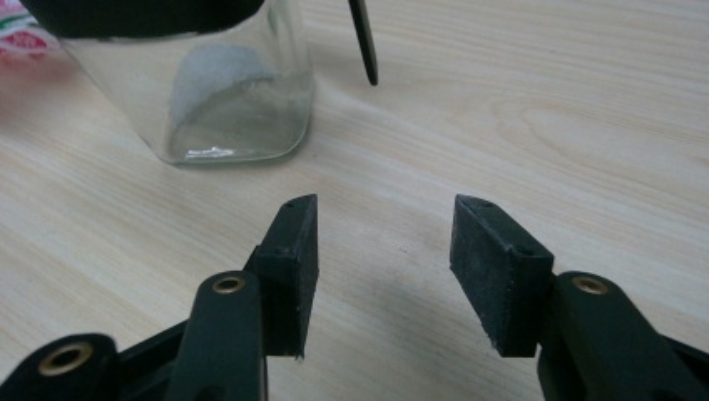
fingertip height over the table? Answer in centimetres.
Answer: The tips are 2.6 centimeters up.
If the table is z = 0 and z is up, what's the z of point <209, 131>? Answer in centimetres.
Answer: Its height is 0.0 centimeters.
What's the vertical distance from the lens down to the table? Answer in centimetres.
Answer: The camera is at 12.6 centimeters.
